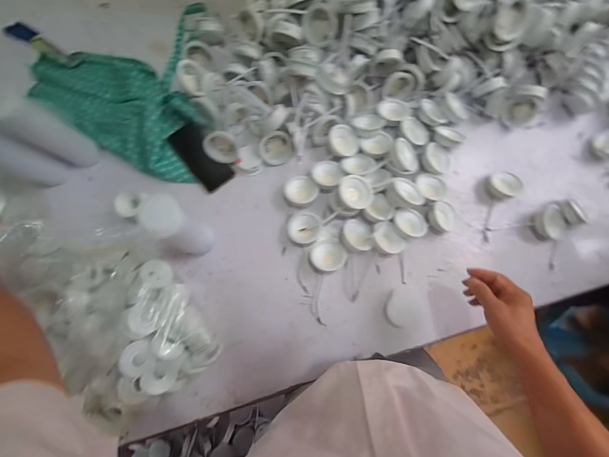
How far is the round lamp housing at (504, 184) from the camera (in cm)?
62.3
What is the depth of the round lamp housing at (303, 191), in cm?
62.1
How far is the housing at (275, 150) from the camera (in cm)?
61.9
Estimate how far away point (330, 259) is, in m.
0.582
